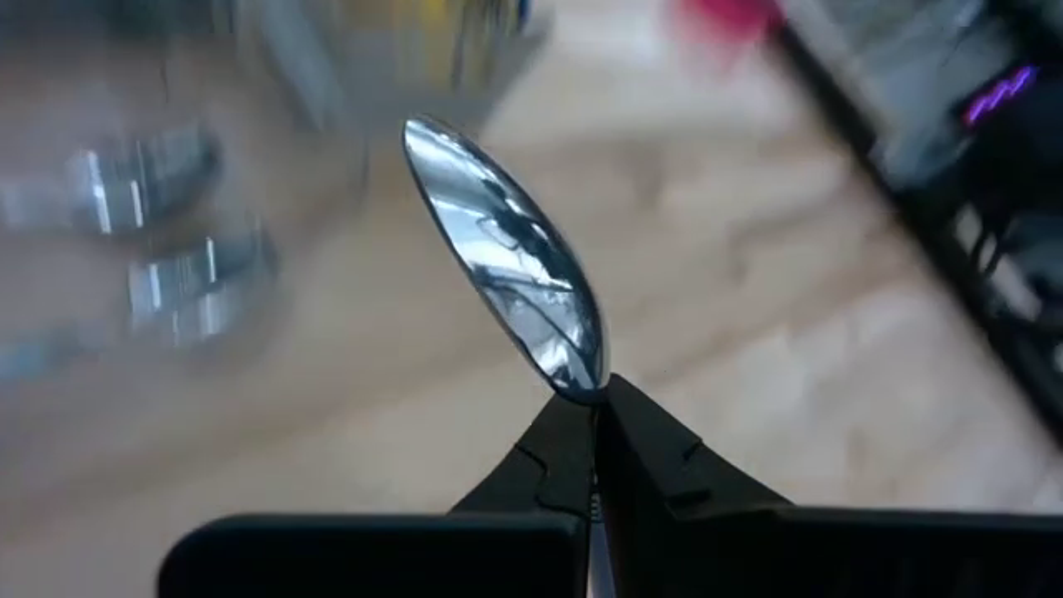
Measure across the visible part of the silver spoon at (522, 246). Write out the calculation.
Actual size ≈ 1.9 cm
Endpoints: (472, 282), (553, 225)
Apparent size = sqrt((553 - 472)^2 + (282 - 225)^2) = 99 px
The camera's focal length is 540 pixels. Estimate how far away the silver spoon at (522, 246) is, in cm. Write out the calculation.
Depth = focal length * actual size / apparent size = 540 * 1.9 / 99 = 10.4 cm
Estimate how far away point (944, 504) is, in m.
0.390
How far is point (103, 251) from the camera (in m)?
0.208
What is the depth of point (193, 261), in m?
0.222
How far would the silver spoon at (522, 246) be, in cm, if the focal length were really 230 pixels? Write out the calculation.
Depth = focal length * actual size / apparent size = 230 * 1.9 / 99 = 4.4 cm
